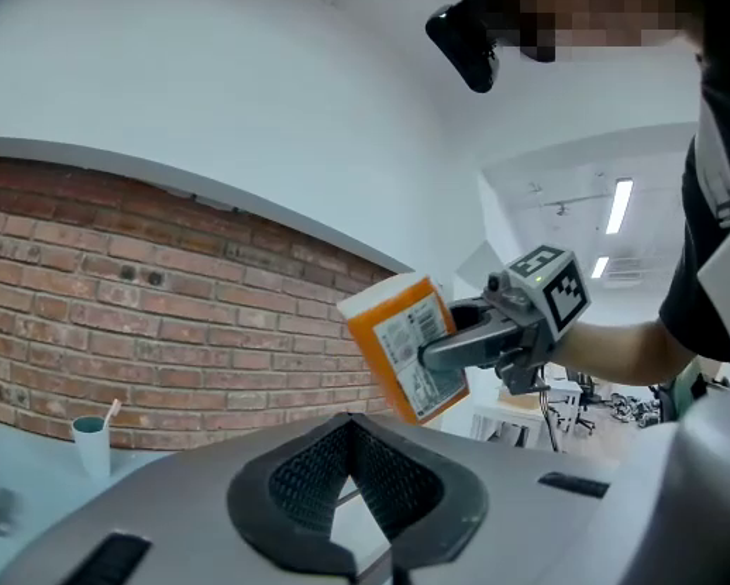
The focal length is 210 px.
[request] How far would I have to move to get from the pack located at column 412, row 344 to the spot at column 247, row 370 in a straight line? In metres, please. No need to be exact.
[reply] 0.52 metres.
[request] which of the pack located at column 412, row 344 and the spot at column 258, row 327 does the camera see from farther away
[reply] The spot at column 258, row 327.
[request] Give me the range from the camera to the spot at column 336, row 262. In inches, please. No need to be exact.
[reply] 30 inches.
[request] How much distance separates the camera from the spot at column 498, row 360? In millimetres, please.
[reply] 189 millimetres.
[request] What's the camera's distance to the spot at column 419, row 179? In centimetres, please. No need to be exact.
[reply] 98 centimetres.
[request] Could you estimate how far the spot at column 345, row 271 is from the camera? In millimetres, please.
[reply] 798 millimetres.
